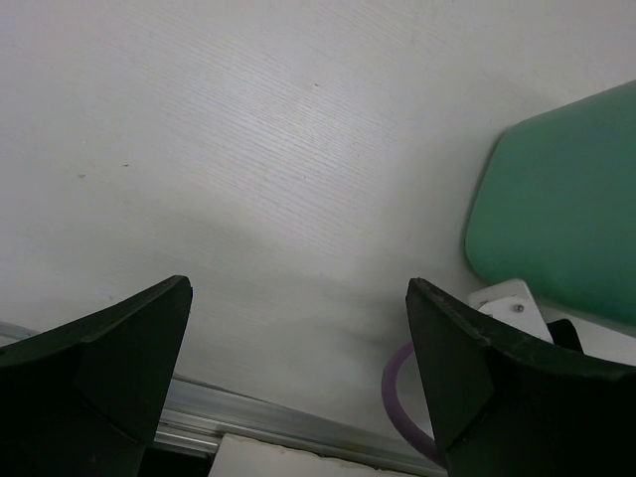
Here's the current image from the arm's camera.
**Between pixel <592, 284> and pixel <335, 423>, what's closest to the camera? Use a full sentence.**
Looking at pixel <592, 284> and pixel <335, 423>, what sits nearer the lens is pixel <592, 284>.

**Depth estimate for pixel <92, 262>, please. Use a full sentence.**
Pixel <92, 262> is at a depth of 325 mm.

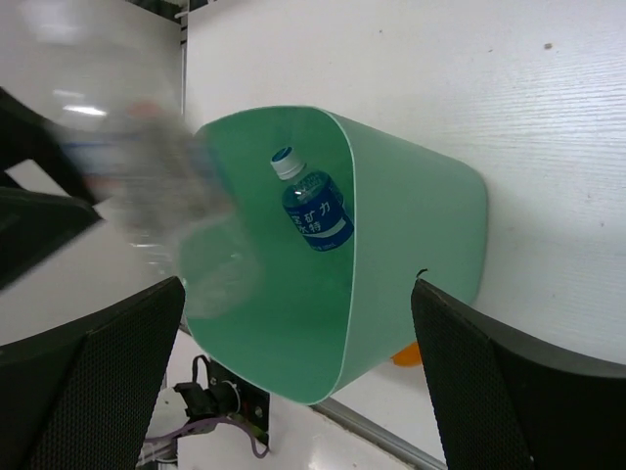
**Between pixel <410, 74> and pixel <98, 195>, what's closest to the camera? Use a full sentence.**
Looking at pixel <410, 74> and pixel <98, 195>, what sits nearer the lens is pixel <98, 195>.

**Depth estimate for pixel <112, 38>, please. Use a full sentence.**
Pixel <112, 38> is at a depth of 792 mm.

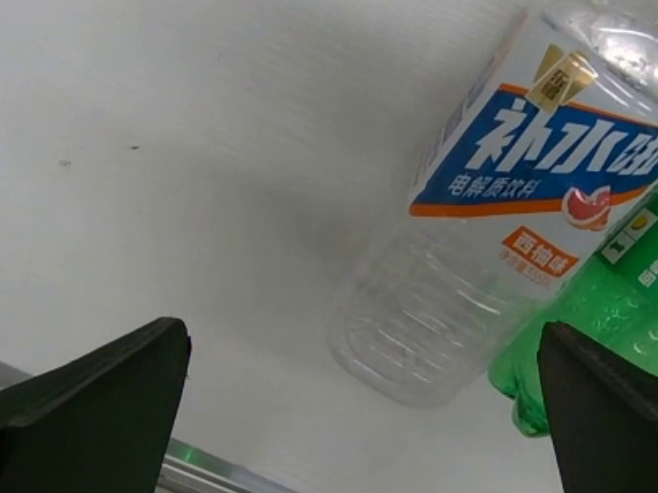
**Between pixel <626, 395> and pixel <325, 60>, what's closest to the camera? Use a full sentence.**
Looking at pixel <626, 395> and pixel <325, 60>, what sits nearer the lens is pixel <626, 395>.

**Depth estimate for pixel <115, 476>, please. Use a full sentence.**
Pixel <115, 476> is at a depth of 115 mm.

